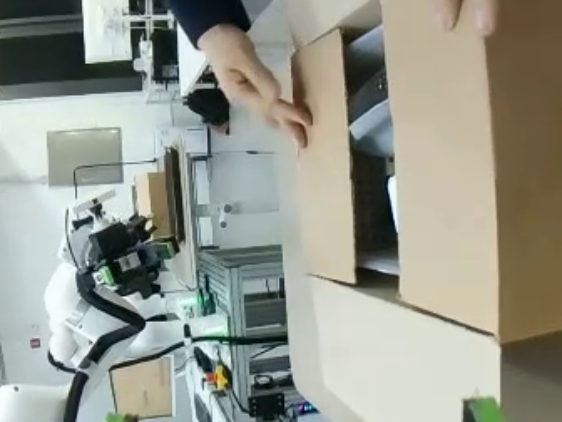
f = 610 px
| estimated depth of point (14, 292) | 16.0 feet |
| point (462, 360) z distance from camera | 1.3 feet |
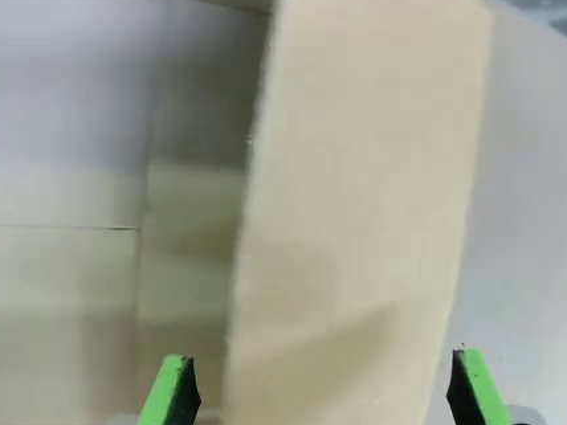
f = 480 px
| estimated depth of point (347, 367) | 0.5 feet |
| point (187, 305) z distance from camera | 0.9 feet |
